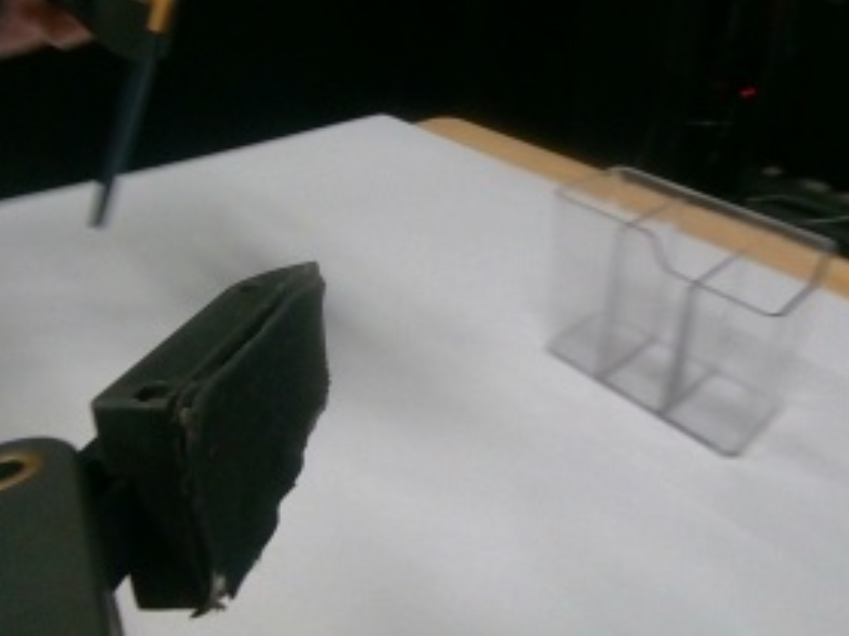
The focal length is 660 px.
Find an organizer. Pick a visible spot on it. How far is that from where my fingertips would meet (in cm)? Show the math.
Where the fingertips would meet: pixel (577, 309), depth ≈ 11.2 cm
Organizer: pixel (713, 248), depth ≈ 34.9 cm
Forward = object depth - fingertip depth = 34.9 - 11.2 = 23.7 cm
Right of the fingertips ≈ 9.1 cm
Down from the fingertips ≈ -1.8 cm
Total distance = √(forward² + right² + down²) = √(23.7² + 9.1² + (-1.8)²) = 25.5 cm
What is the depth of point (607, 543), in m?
0.280
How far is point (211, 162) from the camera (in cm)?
60.9
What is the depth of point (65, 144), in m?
1.068
